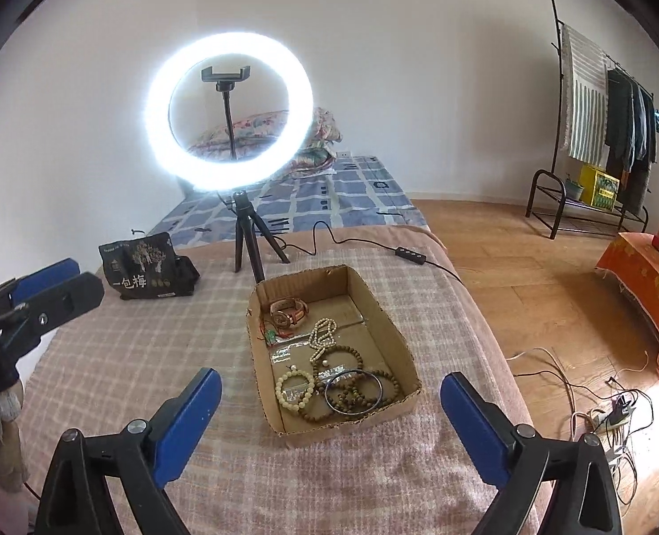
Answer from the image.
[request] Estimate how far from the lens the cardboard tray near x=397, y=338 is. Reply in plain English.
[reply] The distance between the camera and the cardboard tray near x=397, y=338 comes out to 32.3 centimeters.
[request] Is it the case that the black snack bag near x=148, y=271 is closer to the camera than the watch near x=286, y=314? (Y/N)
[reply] N.
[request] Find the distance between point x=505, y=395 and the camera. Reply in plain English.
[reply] Looking through the camera, point x=505, y=395 is about 29.2 centimeters away.
